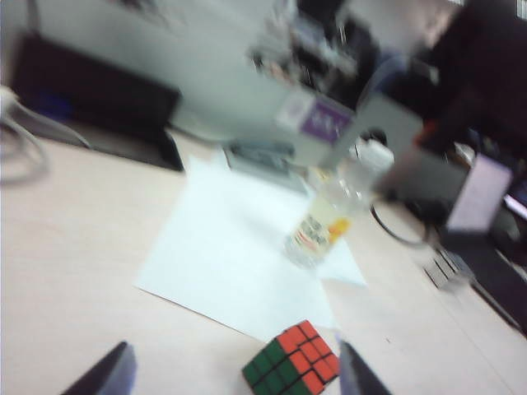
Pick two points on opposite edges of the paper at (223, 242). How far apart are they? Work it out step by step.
Real size ~ 23.1 cm
Opposite edges: (169, 219), (321, 285)
Size in pixels = sqrt((321 - 169)**2 + (285 - 219)**2) = 166 px
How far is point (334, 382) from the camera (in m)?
0.41
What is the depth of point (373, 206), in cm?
92.6
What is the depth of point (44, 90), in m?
0.53
